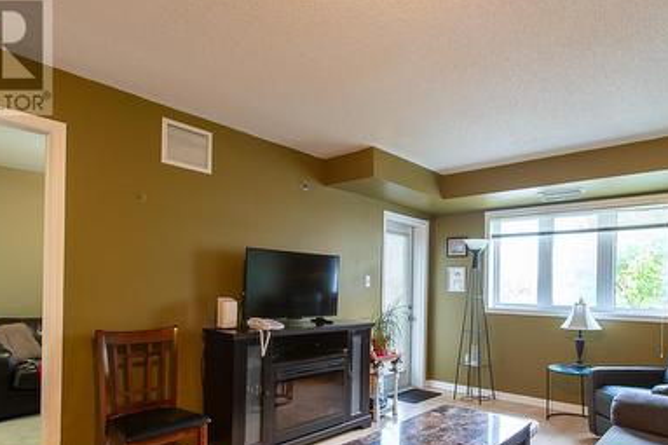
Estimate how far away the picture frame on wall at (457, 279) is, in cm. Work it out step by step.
Endpoints: (456, 266), (456, 292)
Real span ≈ 31.5 cm
Apparent span = 292 − 266 = 26 px
Focal length ≈ 420 px
Distance = focal length × real span ÷ apparent span = 420 × 31.5 ÷ 26 = 508.8 cm
